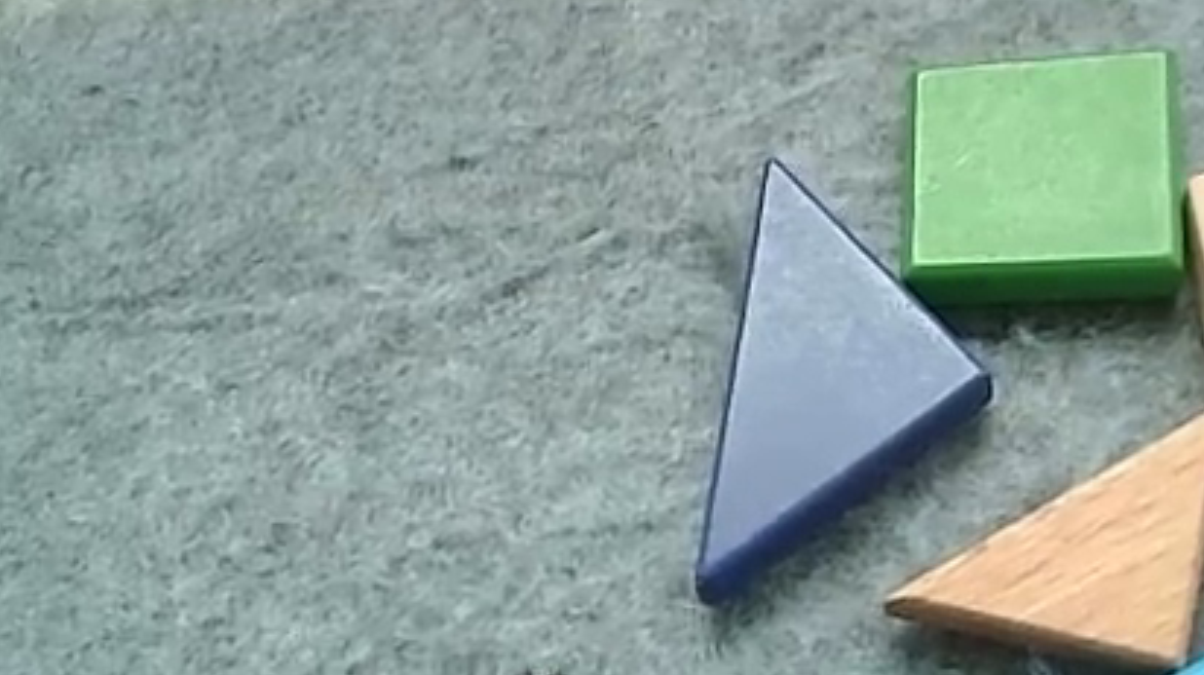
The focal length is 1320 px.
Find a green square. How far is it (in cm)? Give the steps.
Location: (1044, 173)
Endpoints: (910, 183), (1181, 173)
Size in pixels = √((1181 − 910)² + (183 − 173)²) = 271 px
Physical size ≈ 3.4 cm
Distance from the camera = focal length × physical size ÷ size in pixels = 1320 × 3.4 ÷ 271 = 16.6 cm
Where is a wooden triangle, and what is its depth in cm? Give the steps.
Location: (1091, 580)
Endpoints: (1055, 501), (1147, 664)
Size in pixels = √((1147 − 1055)² + (664 − 501)²) = 187 px
Physical size ≈ 2.1 cm
Distance from the camera = focal length × physical size ÷ size in pixels = 1320 × 2.1 ÷ 187 = 14.8 cm
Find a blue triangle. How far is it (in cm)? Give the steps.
Location: (851, 378)
Endpoints: (730, 380), (967, 421)
Size in pixels = √((967 − 730)² + (421 − 380)²) = 241 px
Physical size ≈ 3.1 cm
Distance from the camera = focal length × physical size ÷ size in pixels = 1320 × 3.1 ÷ 241 = 17.0 cm
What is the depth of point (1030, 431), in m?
0.17
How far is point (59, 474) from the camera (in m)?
0.21
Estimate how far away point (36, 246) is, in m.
0.23
